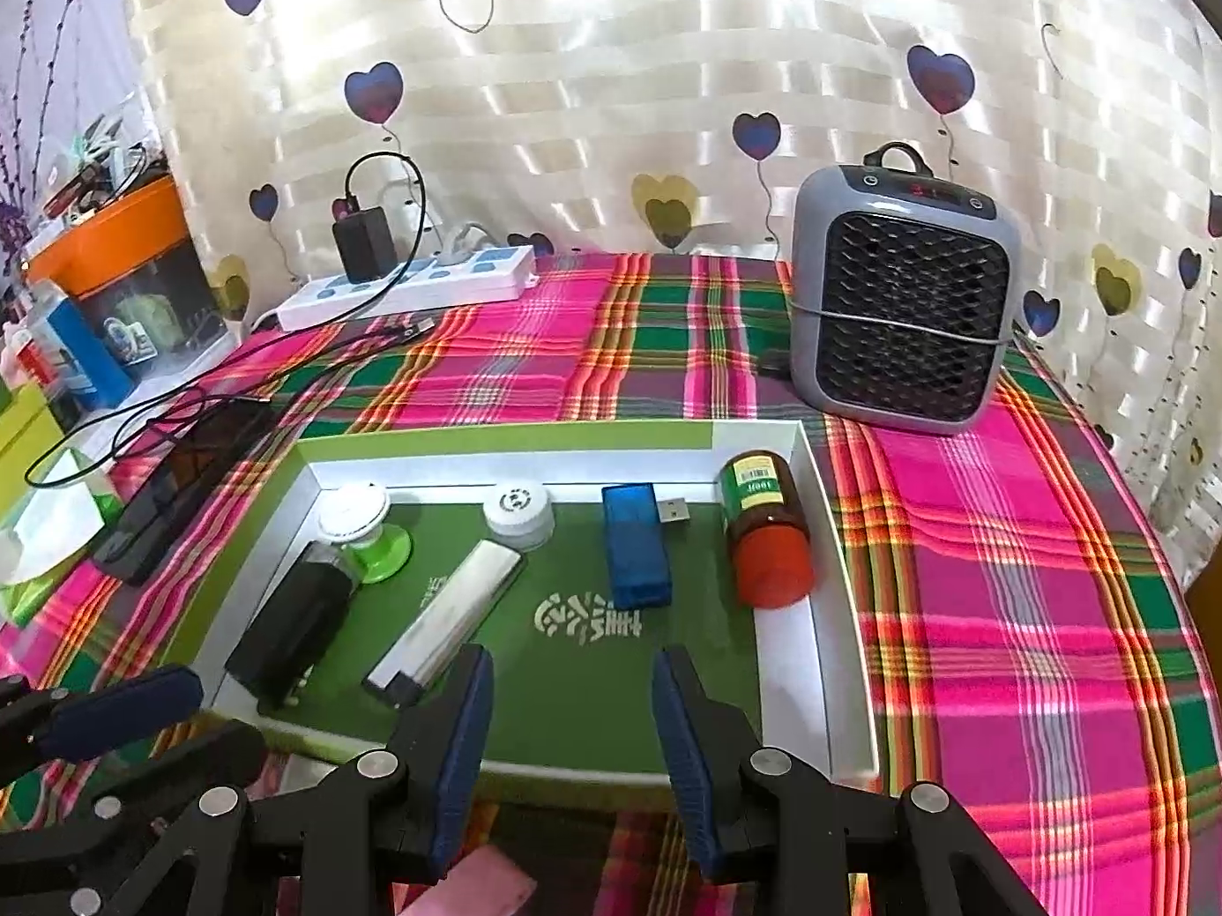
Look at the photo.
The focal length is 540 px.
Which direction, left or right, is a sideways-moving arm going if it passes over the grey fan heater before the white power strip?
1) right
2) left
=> 2)
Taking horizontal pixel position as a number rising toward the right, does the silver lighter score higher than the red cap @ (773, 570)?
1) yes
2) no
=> 2)
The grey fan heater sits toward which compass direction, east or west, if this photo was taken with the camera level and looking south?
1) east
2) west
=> 2)
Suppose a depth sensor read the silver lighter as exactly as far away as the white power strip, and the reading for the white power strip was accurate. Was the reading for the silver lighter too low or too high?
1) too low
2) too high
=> 2)
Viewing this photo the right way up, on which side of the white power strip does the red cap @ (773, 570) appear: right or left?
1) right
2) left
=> 1)
